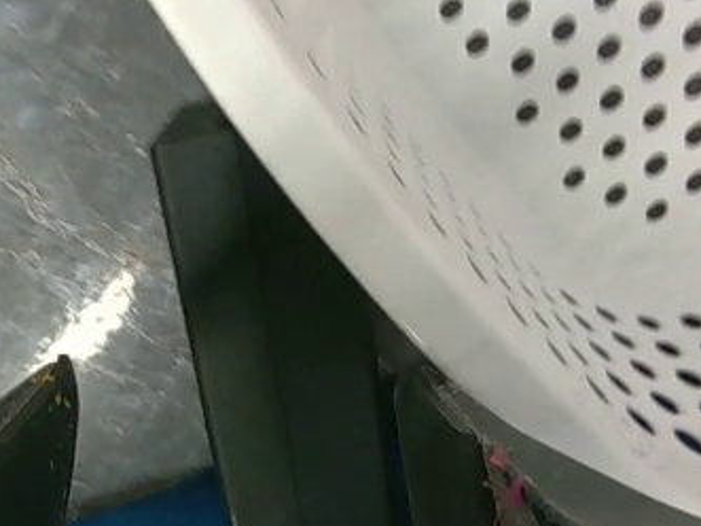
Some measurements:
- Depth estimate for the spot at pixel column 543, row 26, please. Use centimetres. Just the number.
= 20.8
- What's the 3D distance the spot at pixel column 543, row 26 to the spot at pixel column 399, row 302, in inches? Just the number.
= 4.0
